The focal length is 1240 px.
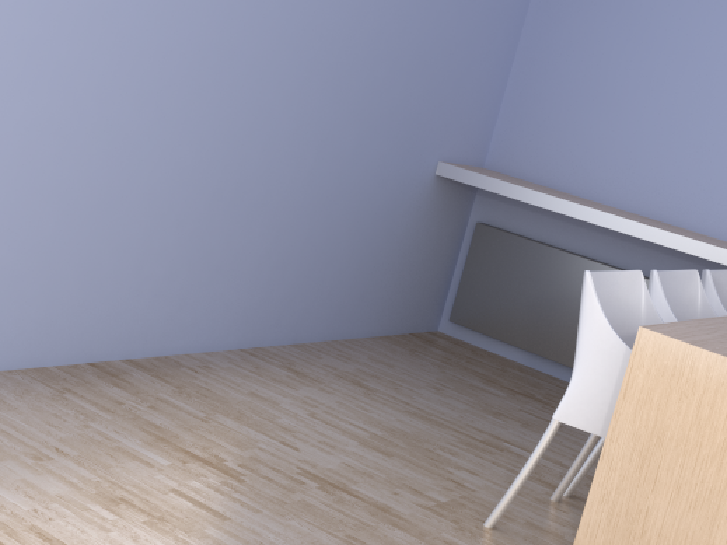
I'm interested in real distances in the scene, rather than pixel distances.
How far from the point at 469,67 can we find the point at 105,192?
225 centimetres

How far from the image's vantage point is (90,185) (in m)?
3.86

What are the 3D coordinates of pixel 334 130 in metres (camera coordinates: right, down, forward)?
(-0.12, -0.56, 4.88)

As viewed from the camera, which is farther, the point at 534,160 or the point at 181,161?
the point at 534,160

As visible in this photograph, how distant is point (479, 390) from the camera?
5213 millimetres

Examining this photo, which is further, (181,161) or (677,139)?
(677,139)

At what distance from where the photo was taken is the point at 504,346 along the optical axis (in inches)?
236

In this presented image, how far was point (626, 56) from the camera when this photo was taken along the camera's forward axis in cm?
567

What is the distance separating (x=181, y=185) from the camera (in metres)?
4.22

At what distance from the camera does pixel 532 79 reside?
5917mm

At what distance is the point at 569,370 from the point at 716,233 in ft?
3.06

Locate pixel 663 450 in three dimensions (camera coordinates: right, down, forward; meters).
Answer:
(0.76, 0.45, 3.20)

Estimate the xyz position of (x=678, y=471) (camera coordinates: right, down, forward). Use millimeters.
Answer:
(796, 501, 3184)

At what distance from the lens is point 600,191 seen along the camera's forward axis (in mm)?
5744

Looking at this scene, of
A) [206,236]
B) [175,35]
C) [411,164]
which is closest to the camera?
[175,35]

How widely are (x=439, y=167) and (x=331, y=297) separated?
86 centimetres

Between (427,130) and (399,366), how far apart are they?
41.7 inches

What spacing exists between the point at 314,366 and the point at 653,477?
74.8 inches

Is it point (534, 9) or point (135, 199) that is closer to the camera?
point (135, 199)

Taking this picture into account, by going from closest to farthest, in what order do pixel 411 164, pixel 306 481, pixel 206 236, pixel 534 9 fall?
pixel 306 481 → pixel 206 236 → pixel 411 164 → pixel 534 9

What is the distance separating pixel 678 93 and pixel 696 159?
0.31 meters

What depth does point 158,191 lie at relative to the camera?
13.6 ft

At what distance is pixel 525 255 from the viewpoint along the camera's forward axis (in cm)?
586
